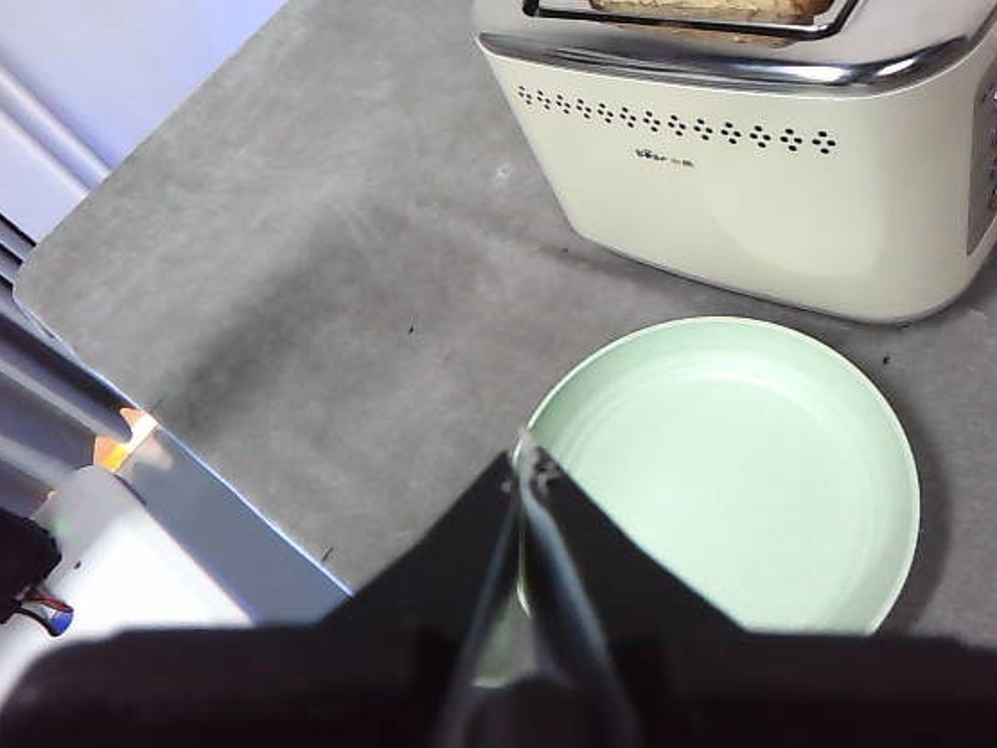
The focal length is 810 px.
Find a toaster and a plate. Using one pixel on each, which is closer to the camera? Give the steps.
Toaster: at (827, 162), depth ≈ 34.0 cm
Plate: at (739, 450), depth ≈ 42.0 cm
Comparison: 34.0 < 42.0
Closer: toaster
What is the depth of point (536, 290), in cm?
53.7
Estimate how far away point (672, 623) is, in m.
0.08
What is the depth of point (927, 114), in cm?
31.1
